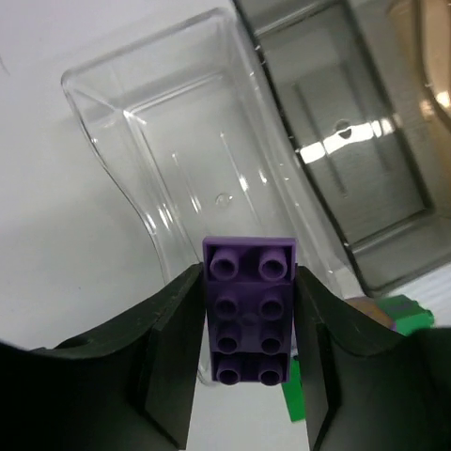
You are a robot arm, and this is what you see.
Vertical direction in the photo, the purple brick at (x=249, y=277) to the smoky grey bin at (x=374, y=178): up.
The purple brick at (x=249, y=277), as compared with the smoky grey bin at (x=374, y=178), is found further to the left in the image.
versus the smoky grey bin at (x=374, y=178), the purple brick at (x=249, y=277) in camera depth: closer
